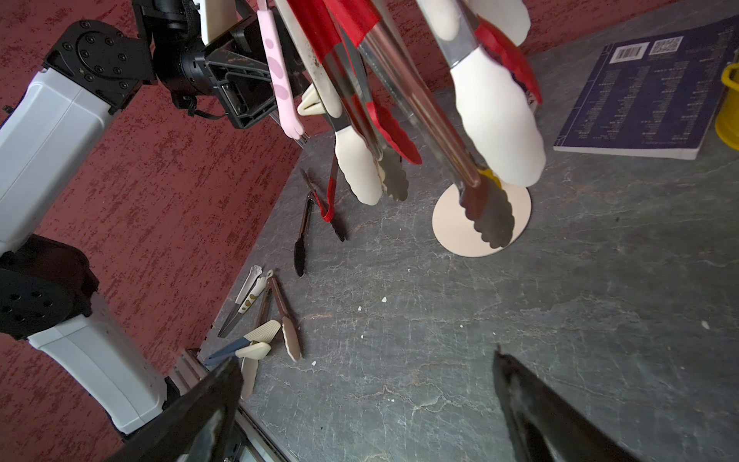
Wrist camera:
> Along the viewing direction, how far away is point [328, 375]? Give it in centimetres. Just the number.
41.2
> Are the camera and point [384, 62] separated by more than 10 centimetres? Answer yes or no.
Yes.
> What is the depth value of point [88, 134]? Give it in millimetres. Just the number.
269
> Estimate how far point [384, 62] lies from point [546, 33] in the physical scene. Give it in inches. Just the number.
18.7
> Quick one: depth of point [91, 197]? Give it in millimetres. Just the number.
583
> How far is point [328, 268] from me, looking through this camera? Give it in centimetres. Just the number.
53.4
